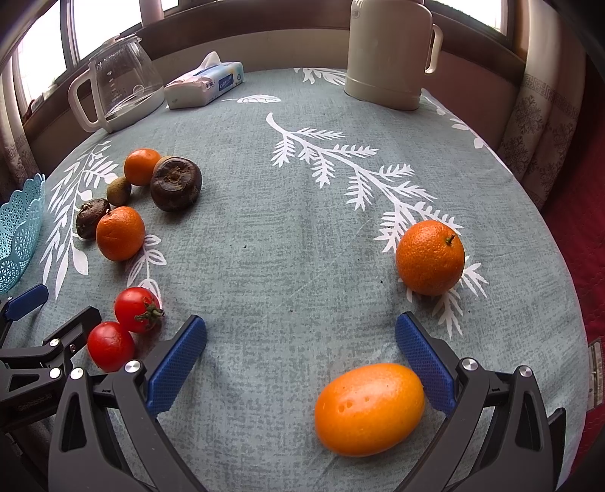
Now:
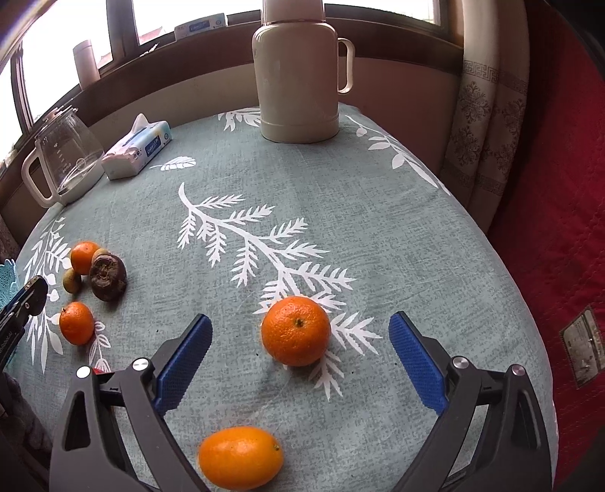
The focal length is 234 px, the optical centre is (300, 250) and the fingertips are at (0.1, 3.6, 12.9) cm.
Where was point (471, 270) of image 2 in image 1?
[543, 247]
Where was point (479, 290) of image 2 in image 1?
[549, 264]
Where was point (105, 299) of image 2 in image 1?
[168, 207]
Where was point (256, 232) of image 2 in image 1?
[365, 166]
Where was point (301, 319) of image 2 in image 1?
[450, 239]
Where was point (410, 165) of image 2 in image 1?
[488, 149]
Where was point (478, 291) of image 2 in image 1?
[548, 265]
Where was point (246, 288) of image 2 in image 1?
[364, 213]
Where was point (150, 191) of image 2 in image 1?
[228, 116]
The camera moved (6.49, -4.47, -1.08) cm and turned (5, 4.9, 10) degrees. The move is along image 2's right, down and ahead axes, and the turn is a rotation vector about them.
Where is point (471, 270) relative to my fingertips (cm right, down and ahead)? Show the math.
Match in image 1: (543, 247)
Lens distortion: too large to triangulate
Depth by eye ≈ 15.3 cm
Right of the camera ≈ 14.0 cm
Down from the camera ≈ 1.7 cm
From the fingertips = (right, down, depth) - fingertips = (14.0, 1.7, 15.3) - (0.1, 3.6, 12.9) = (13.9, -1.9, 2.4) cm
Is that point where the fingertips would close? no
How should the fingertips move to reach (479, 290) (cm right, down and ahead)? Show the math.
Match in image 1: (549, 264)
Lens distortion: too large to triangulate
Depth by eye ≈ 14.1 cm
Right of the camera ≈ 14.0 cm
Down from the camera ≈ 3.2 cm
From the fingertips = (right, down, depth) - fingertips = (14.0, 3.2, 14.1) - (0.1, 3.6, 12.9) = (13.9, -0.4, 1.2) cm
Is that point where the fingertips would close? no
